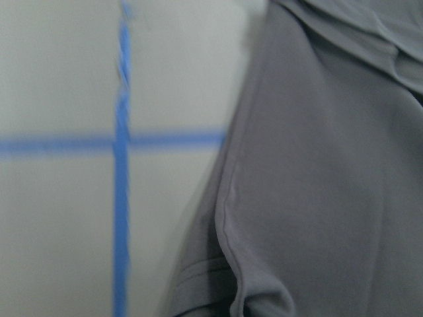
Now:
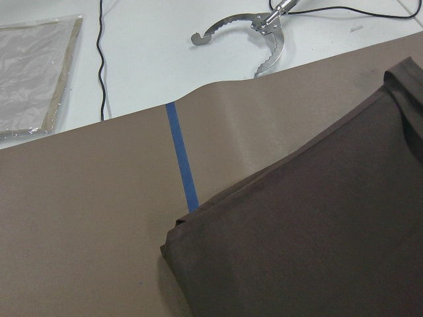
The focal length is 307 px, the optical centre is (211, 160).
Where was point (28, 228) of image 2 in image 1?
out of view
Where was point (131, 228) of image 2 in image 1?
out of view
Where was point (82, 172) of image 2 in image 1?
out of view
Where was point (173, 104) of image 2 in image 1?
out of view
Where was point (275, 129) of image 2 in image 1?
out of view
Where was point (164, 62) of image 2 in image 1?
out of view
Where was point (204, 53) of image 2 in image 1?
out of view
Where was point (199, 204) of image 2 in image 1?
out of view
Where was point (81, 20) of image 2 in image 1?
out of view
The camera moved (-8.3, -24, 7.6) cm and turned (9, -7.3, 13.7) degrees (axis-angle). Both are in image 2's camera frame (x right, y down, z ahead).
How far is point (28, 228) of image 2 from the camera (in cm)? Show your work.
In image 1: out of view, so can't triangulate
Estimated depth ≈ 28.7 cm
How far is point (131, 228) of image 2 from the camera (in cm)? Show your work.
In image 1: out of view, so can't triangulate
Estimated depth ≈ 27.3 cm
